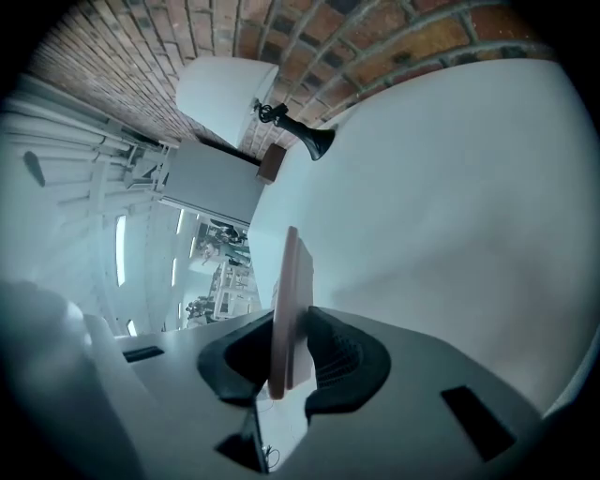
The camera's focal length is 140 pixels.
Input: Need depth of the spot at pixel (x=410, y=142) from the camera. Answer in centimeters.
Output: Approx. 13.5 cm
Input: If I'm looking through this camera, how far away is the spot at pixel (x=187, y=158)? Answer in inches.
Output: Approx. 33.7 in
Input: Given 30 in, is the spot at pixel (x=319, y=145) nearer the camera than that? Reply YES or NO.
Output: YES
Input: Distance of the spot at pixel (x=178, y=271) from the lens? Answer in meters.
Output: Approx. 3.067 m
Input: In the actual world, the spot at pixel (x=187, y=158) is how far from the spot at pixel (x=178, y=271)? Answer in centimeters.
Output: Approx. 356.3 cm
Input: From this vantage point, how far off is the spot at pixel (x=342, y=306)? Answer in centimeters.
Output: Approx. 17.0 cm
